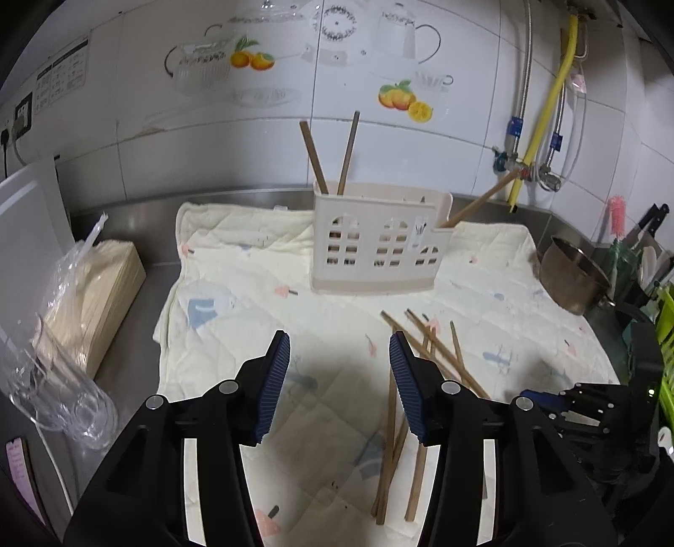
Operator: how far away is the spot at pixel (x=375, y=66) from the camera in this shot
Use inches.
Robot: 11.8 in.
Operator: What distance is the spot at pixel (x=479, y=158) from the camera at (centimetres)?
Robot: 42.4 cm.
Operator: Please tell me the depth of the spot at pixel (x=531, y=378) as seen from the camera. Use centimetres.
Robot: 25.4 cm.
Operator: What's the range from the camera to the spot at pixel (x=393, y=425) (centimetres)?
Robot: 21.5 cm.
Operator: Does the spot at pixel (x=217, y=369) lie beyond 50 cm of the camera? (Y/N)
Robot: N.
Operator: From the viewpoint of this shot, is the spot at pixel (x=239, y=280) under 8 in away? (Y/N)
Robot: N.
